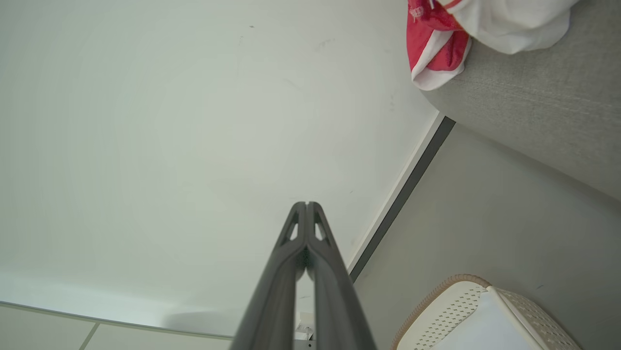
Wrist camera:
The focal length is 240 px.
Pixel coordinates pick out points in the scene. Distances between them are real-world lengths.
Straight-line distance, the spot at 250,240 to the spot at 160,262: 13.6 inches.
Of the spot at 146,207 and the spot at 106,99, the shallower in depth is the spot at 106,99.
The distance from the camera to the spot at 180,80 is 22.0 inches.
Seen from the camera, the spot at 305,125 lies at a depth of 25.1 inches.
The distance of the spot at 180,80 from the spot at 106,99 is about 7.6 inches.
